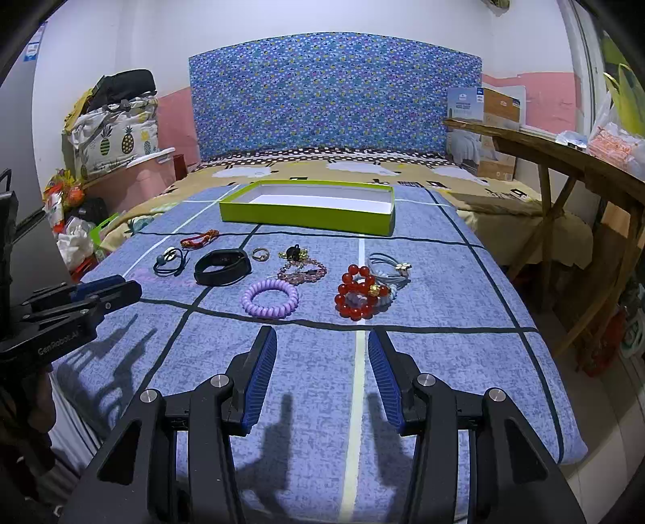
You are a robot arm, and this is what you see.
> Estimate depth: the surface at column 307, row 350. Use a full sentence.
The surface at column 307, row 350 is at a depth of 17.8 cm.
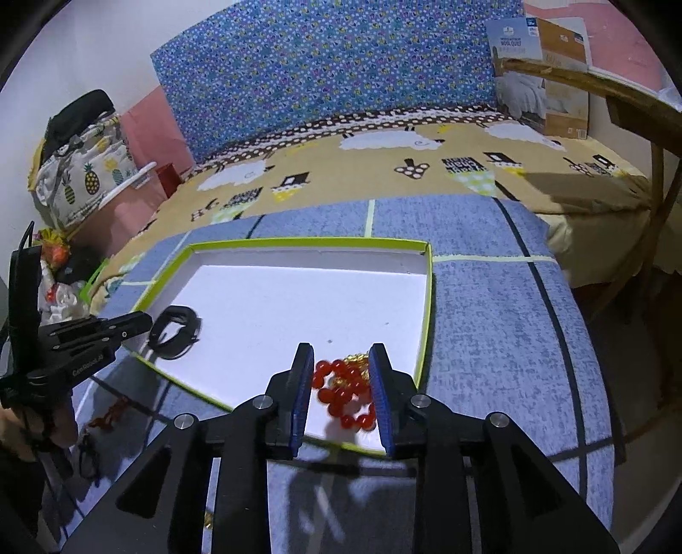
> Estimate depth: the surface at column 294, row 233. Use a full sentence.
The surface at column 294, row 233 is at a depth of 29.9 cm.
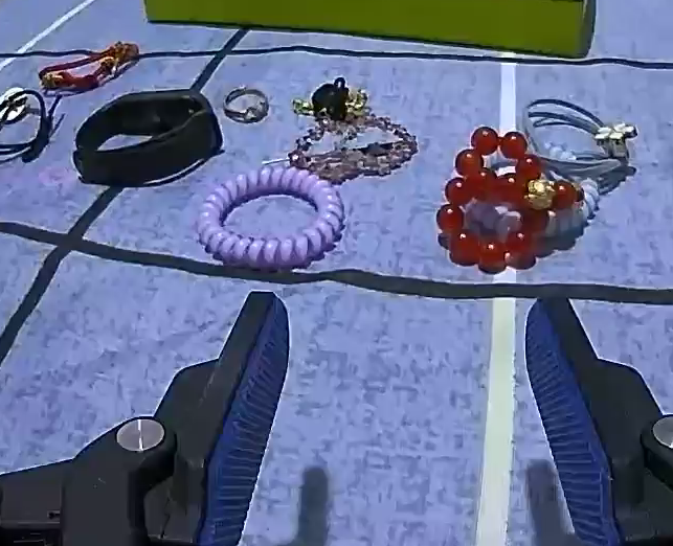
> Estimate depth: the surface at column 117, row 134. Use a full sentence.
The surface at column 117, row 134 is at a depth of 28.8 cm.
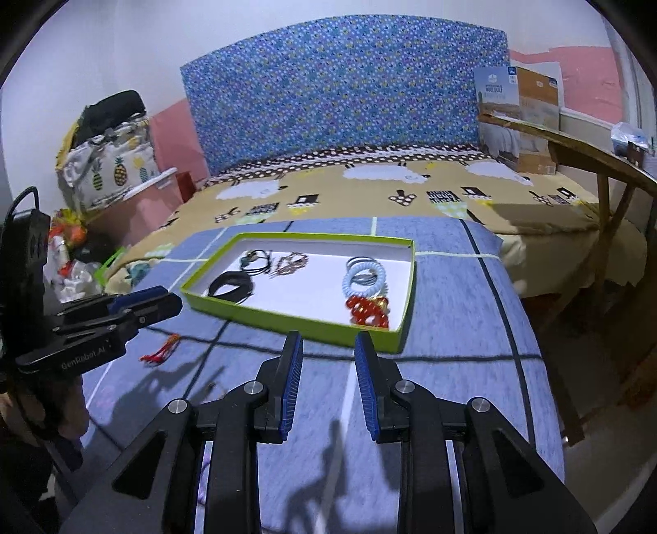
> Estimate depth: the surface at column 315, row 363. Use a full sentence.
The surface at column 315, row 363 is at a depth of 22.3 cm.
